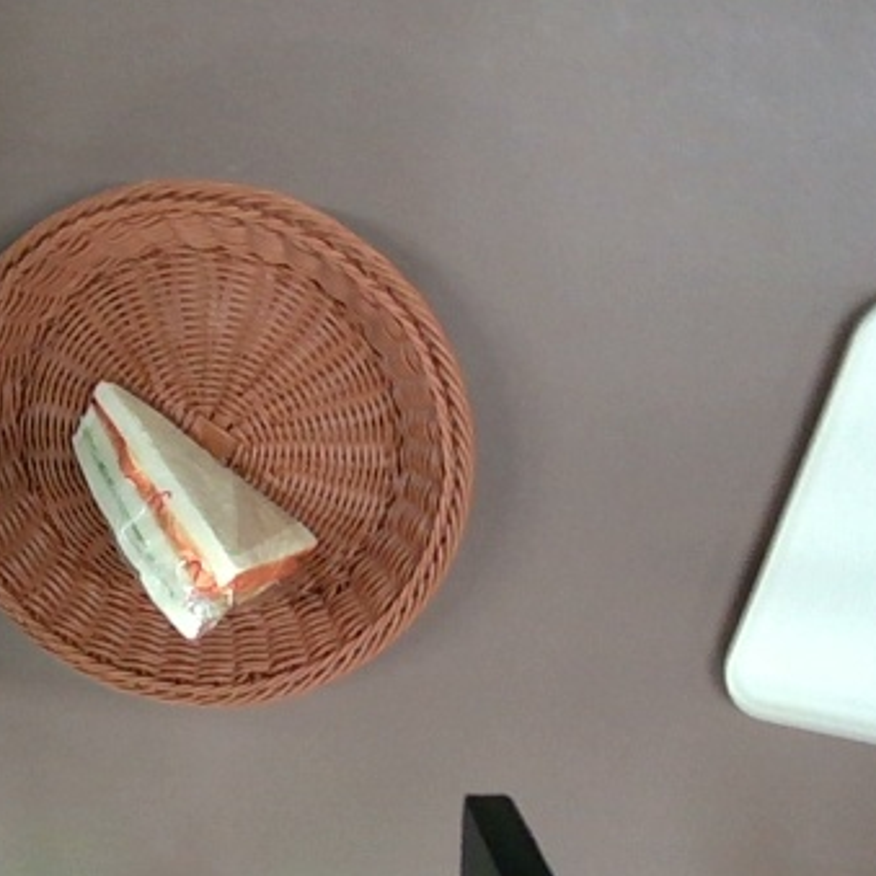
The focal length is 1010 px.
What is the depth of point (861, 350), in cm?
54.0
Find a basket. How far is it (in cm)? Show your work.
Position in the image: (24, 342)
Edges: (201, 184), (201, 701)
Apparent size = 701 - 184 = 517 px
True size ≈ 28.8 cm
Distance from the camera = focal length × true size / apparent size = 1010 × 28.8 / 517 = 56.3 cm
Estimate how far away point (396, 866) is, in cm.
68.0
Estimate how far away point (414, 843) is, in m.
0.673
